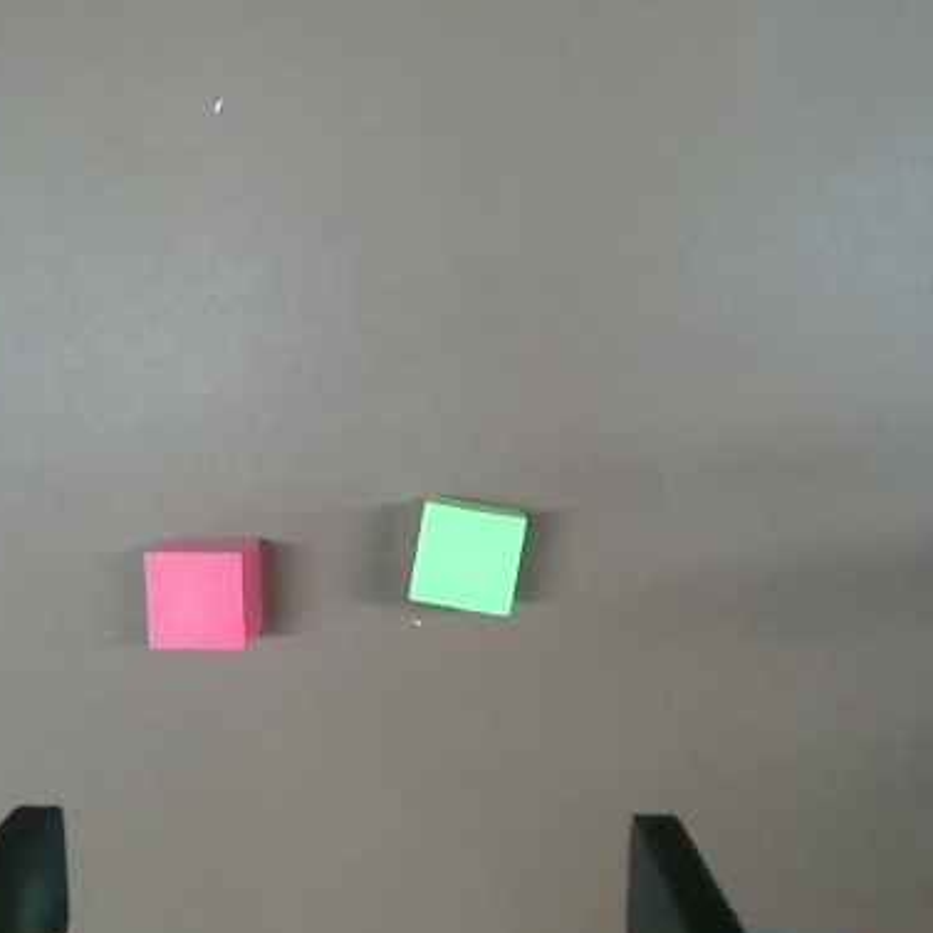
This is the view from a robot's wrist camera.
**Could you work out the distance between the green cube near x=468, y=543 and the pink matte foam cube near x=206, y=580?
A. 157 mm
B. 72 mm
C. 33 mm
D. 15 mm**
A. 157 mm

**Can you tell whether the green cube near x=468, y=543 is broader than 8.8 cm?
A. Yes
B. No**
B. No

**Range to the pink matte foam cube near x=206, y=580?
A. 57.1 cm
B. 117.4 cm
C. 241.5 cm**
A. 57.1 cm

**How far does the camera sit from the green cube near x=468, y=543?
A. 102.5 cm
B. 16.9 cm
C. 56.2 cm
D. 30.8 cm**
C. 56.2 cm

